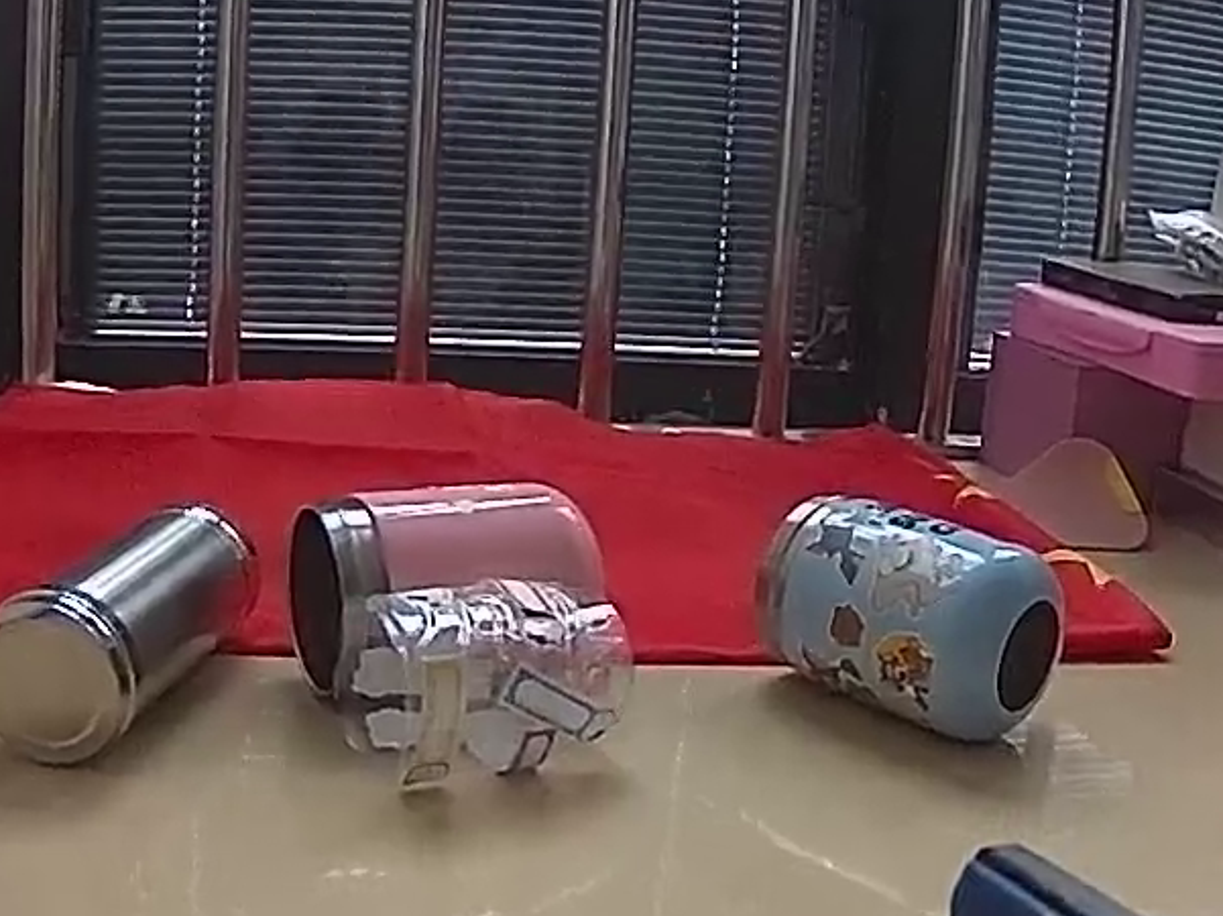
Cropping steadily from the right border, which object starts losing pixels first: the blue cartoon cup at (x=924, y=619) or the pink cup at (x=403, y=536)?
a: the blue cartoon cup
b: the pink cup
a: the blue cartoon cup
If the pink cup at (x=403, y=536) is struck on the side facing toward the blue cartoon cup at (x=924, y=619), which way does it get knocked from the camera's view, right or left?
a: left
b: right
a: left
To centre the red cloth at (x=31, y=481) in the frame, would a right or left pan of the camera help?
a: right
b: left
b: left
